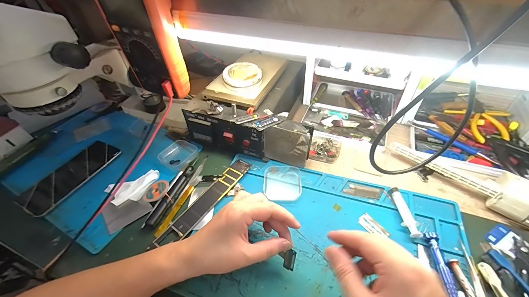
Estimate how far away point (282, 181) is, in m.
0.40
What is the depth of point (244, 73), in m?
0.43
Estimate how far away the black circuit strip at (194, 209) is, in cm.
38.6
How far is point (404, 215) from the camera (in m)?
0.35
